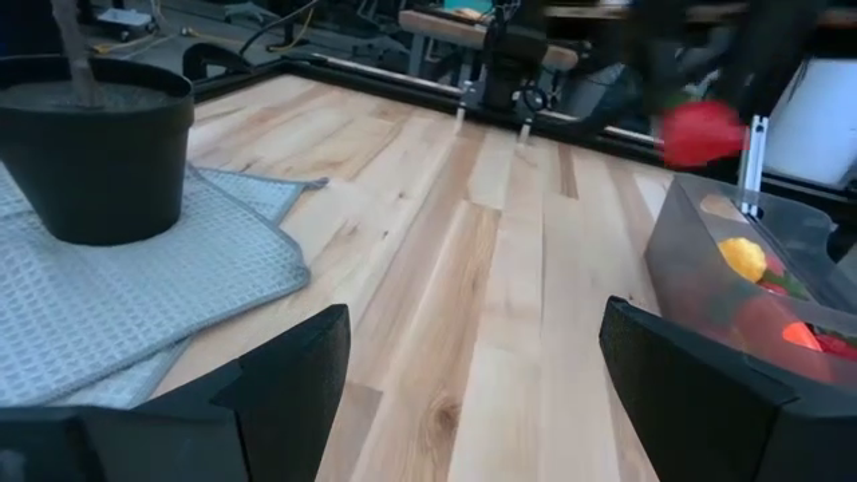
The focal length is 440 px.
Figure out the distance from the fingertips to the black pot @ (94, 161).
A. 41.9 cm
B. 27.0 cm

B

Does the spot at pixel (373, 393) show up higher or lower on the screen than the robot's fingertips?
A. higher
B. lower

B

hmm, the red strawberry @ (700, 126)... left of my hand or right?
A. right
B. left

A

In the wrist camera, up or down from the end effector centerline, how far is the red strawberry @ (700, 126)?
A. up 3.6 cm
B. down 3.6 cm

A

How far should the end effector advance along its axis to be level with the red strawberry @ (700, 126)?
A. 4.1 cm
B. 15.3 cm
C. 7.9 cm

B

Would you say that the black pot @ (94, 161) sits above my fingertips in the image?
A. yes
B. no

A

